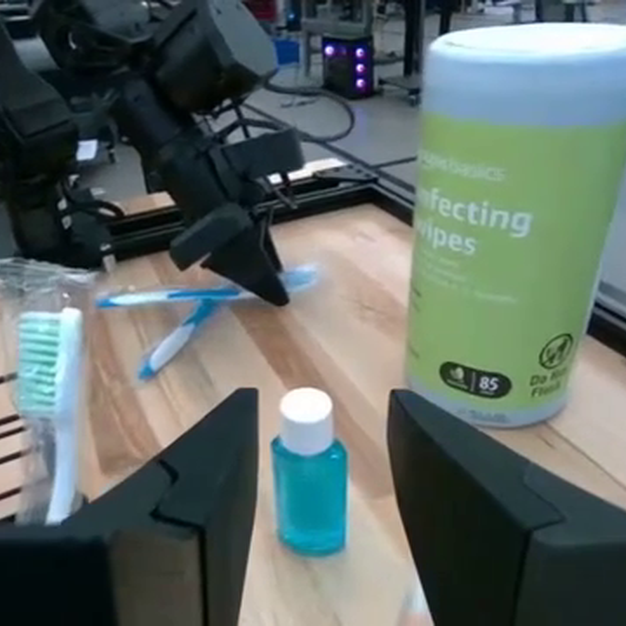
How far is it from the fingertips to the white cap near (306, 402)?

Measured at the fingertips, my distance to the white cap near (306, 402) is 138 millimeters.

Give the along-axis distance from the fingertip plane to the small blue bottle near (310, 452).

The remaining forward travel before the fingers are even with the small blue bottle near (310, 452) is 114 millimeters.

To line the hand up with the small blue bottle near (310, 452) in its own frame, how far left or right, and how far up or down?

The alignment correction needed for the small blue bottle near (310, 452) in gripper coordinates is 7 millimeters to the right and 87 millimeters down.

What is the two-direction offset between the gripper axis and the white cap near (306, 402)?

Aligning the claw with the white cap near (306, 402) in the gripper's frame takes 6 millimeters to the right and 66 millimeters down.

